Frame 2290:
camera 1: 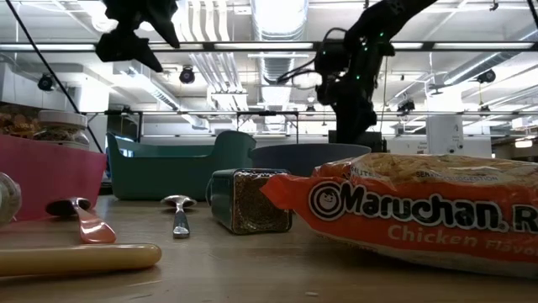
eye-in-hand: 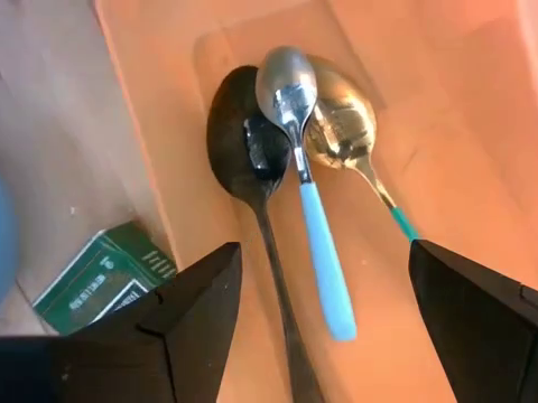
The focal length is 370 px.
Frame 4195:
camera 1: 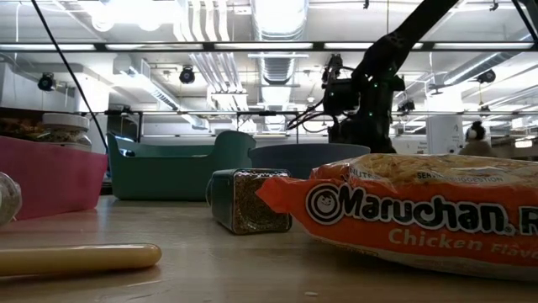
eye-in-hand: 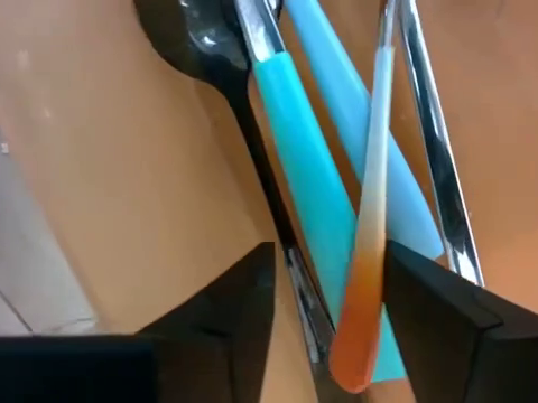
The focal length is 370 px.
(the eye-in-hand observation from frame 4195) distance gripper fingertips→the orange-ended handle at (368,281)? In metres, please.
0.013 m
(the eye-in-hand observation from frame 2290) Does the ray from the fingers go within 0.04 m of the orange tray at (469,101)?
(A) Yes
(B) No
B
